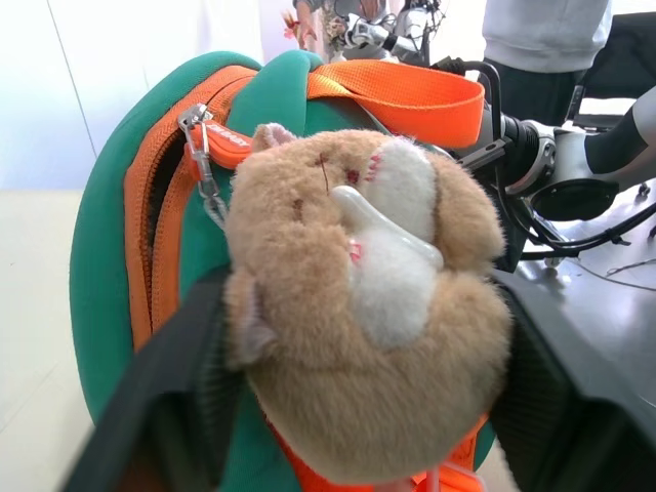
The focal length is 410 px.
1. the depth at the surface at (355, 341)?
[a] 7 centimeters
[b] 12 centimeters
[a] 7 centimeters
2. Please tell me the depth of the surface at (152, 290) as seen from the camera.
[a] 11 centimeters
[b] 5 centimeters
[a] 11 centimeters
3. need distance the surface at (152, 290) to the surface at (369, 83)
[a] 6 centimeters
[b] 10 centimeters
[b] 10 centimeters
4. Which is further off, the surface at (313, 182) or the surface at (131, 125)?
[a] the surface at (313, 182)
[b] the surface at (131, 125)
[b] the surface at (131, 125)
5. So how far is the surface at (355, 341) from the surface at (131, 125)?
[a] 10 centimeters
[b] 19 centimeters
[a] 10 centimeters
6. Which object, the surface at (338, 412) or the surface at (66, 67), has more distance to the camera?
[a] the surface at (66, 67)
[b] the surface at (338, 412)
[a] the surface at (66, 67)
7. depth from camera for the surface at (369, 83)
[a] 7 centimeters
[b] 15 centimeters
[b] 15 centimeters
